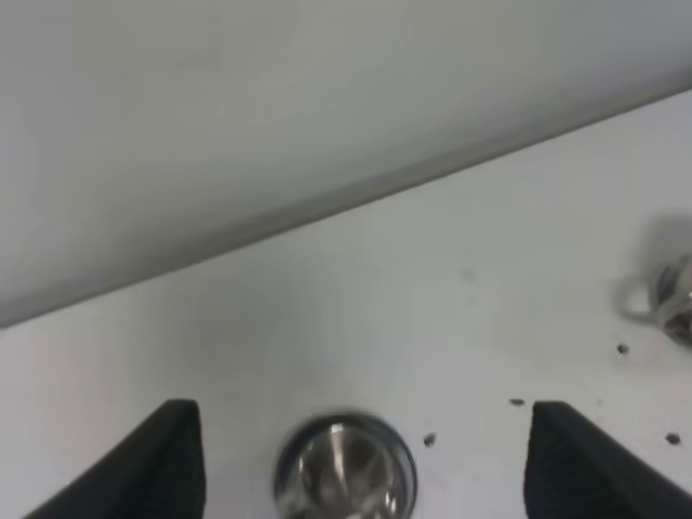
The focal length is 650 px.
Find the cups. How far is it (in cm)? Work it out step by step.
Location: (343, 474)
Opposite edges: (277, 466), (414, 466)
Apparent size = 414 − 277 = 137 px
Physical size ≈ 9.1 cm
Depth = focal length × physical size ÷ apparent size = 650 × 9.1 ÷ 137 = 43.2 cm
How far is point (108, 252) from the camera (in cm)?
56.6
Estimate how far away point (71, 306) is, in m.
0.49
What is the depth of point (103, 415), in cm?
44.9
